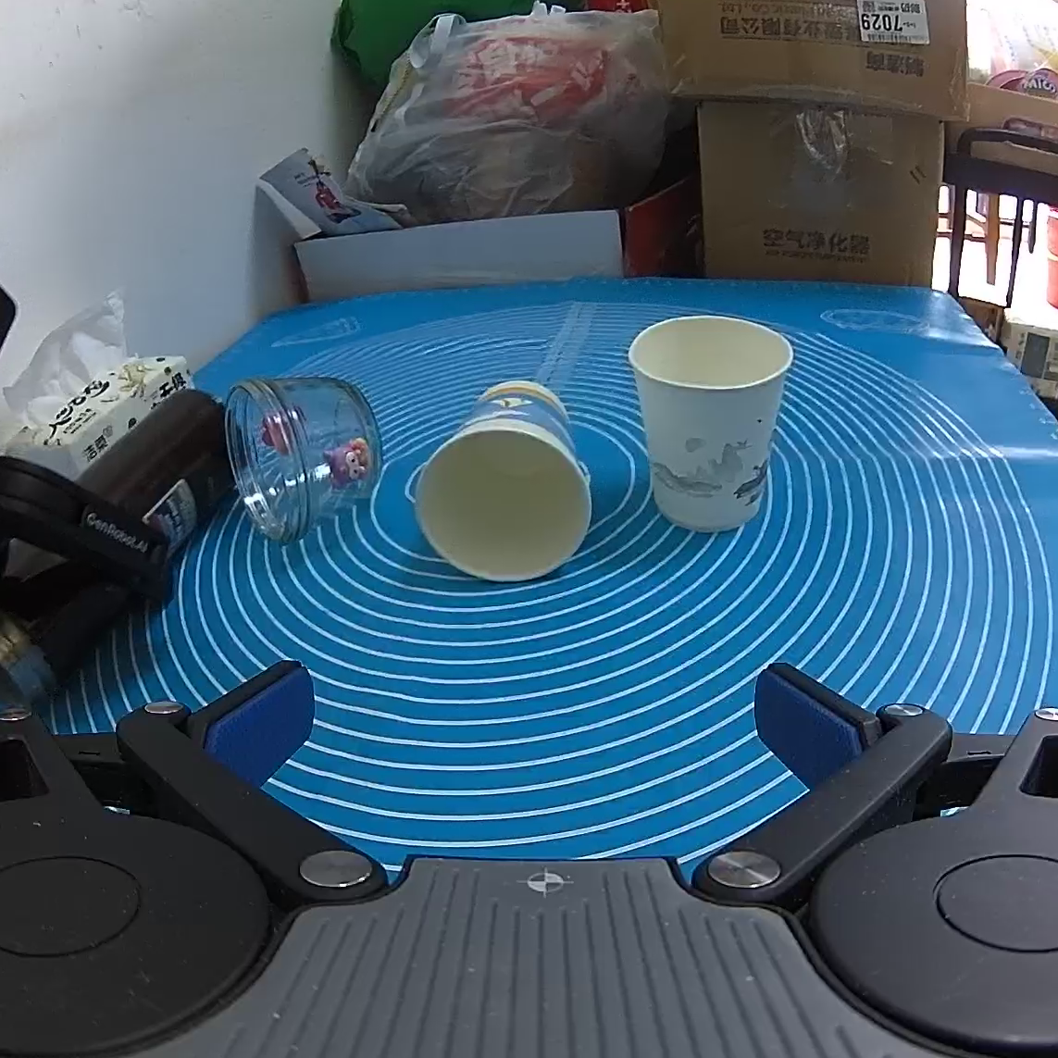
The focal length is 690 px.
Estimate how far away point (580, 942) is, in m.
0.048
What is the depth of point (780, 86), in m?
0.455
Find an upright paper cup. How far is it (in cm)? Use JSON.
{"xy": [708, 432], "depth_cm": 26.3}
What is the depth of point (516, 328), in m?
0.535
